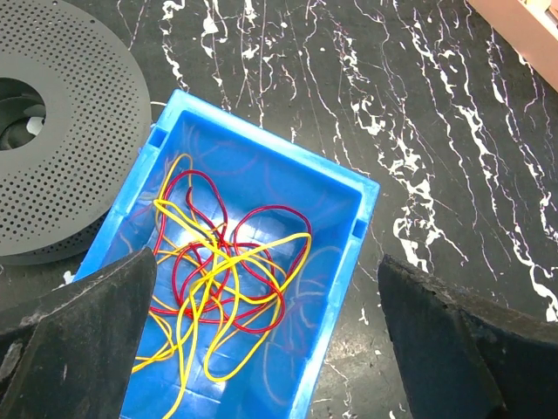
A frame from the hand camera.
the grey perforated disc seen at (18, 201) left-right relation to gripper - Left.
fingertip-to-blue bin seen at (264, 172) distance - 5.5 inches.
the grey perforated disc seen at (18, 201) approach depth from the gripper tips - 3.2 inches.
